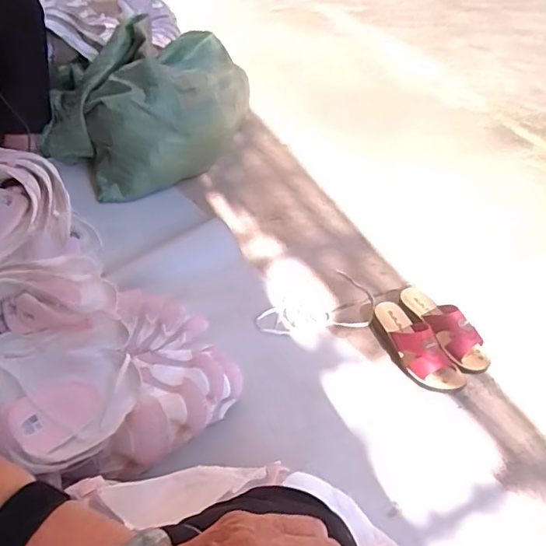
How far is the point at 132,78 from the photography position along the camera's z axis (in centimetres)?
126.2

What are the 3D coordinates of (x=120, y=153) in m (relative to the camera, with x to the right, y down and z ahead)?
(-0.374, -0.292, 1.242)

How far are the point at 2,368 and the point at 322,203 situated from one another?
88.8 cm

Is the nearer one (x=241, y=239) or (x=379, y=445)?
(x=379, y=445)

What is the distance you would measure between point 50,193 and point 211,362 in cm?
43.8

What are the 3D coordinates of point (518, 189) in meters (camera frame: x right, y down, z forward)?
(0.721, -0.246, 1.492)

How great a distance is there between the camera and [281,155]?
4.998 ft

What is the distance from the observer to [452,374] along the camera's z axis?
0.942 meters

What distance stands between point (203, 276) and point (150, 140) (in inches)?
14.65

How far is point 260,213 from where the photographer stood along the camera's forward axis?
1303 mm

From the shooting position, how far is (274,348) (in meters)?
1.004

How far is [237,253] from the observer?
116.9cm

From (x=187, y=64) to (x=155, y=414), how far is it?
1212 millimetres

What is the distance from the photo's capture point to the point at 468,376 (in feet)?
3.193

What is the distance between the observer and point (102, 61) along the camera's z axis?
1.282 meters

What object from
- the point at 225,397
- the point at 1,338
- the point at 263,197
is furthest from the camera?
the point at 263,197

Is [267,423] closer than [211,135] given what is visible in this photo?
Yes

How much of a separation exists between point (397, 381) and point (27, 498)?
0.791 metres

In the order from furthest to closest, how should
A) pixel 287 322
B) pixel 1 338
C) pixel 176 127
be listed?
pixel 176 127 → pixel 287 322 → pixel 1 338

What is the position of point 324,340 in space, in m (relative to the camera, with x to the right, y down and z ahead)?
(0.104, 0.135, 1.019)

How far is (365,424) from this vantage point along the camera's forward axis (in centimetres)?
90.0

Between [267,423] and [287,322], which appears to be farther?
[287,322]

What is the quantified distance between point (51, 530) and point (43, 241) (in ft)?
2.479
